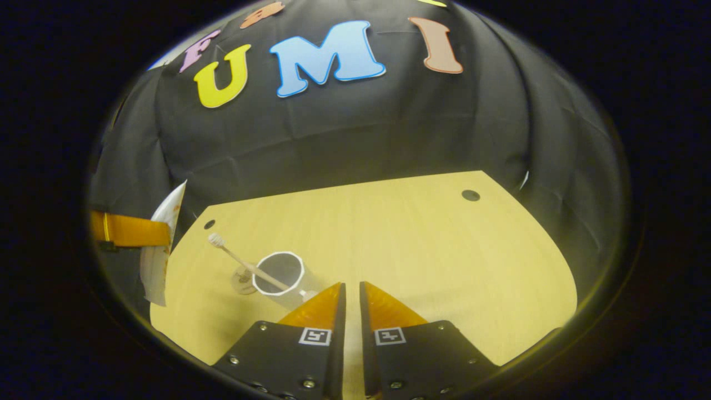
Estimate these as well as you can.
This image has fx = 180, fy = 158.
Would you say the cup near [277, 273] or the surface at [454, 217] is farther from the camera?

The surface at [454, 217].

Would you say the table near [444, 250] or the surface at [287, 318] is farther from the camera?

The table near [444, 250].

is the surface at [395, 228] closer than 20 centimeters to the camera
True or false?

False.

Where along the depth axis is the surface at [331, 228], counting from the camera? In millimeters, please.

413 millimeters.

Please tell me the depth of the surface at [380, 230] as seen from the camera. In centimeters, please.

38.2 centimeters.

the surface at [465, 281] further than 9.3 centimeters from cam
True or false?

True.

